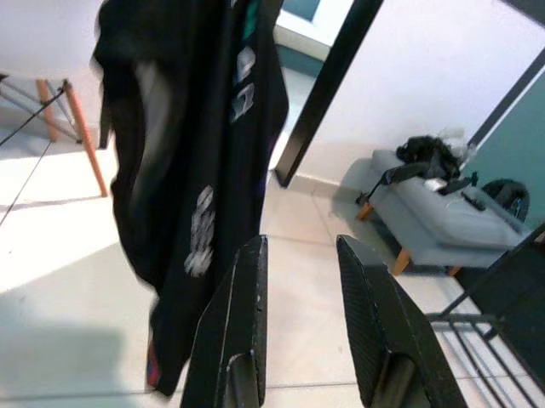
Depth to the surface at (373, 16), please.
=> 1094 millimetres
Along the viewing direction, how far away is the surface at (7, 301)?
=> 765 millimetres
The surface at (23, 307) and the surface at (420, 147): which of them is farther from the lens?
=> the surface at (420, 147)
what depth is the surface at (444, 198) at
=> 1200 millimetres
